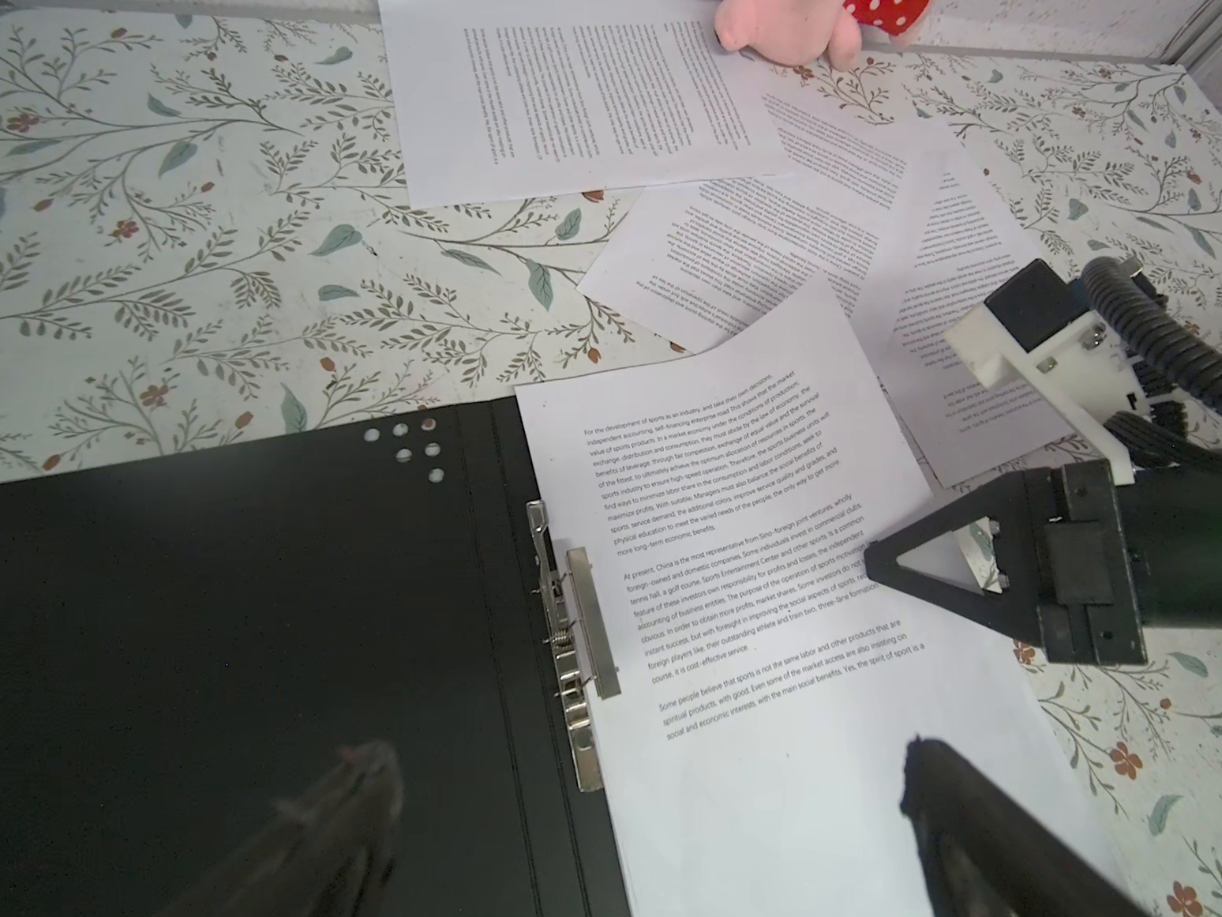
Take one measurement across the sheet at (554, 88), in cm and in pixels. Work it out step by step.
Physical span ≈ 31.4 cm
Endpoints: (394, 104), (766, 69)
Span in the image = √((766 − 394)² + (104 − 69)²) = 374 px
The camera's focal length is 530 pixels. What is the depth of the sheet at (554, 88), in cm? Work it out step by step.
Depth = focal length × physical span / span in the image = 530 × 31.4 / 374 = 44.5 cm
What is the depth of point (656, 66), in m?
0.45
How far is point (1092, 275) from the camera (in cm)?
18.9
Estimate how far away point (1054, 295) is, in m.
0.21
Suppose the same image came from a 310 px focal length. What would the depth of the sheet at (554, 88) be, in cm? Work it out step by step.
Depth = focal length × physical span / span in the image = 310 × 31.4 / 374 = 26.0 cm
